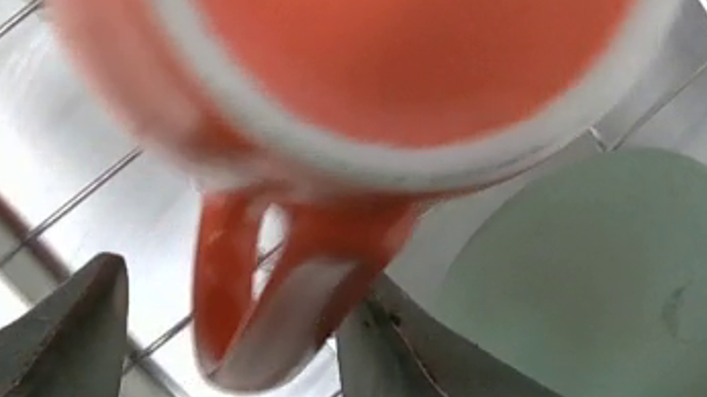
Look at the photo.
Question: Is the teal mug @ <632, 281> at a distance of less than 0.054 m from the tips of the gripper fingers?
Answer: No.

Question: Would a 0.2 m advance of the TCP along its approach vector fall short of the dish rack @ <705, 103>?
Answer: No.

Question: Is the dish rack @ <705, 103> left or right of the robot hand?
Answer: Right.

